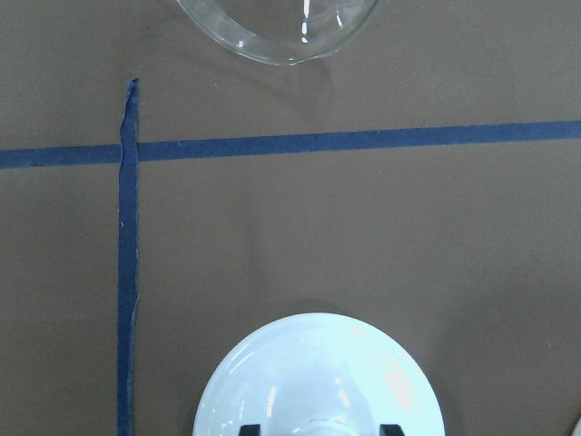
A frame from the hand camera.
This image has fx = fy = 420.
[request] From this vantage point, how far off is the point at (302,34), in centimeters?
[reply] 22.5
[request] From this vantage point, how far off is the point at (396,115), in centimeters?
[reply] 21.8
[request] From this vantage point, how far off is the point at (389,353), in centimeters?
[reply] 18.7
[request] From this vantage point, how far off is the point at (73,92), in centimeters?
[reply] 21.7
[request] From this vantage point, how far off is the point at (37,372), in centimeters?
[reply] 19.3
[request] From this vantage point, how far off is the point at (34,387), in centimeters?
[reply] 19.2
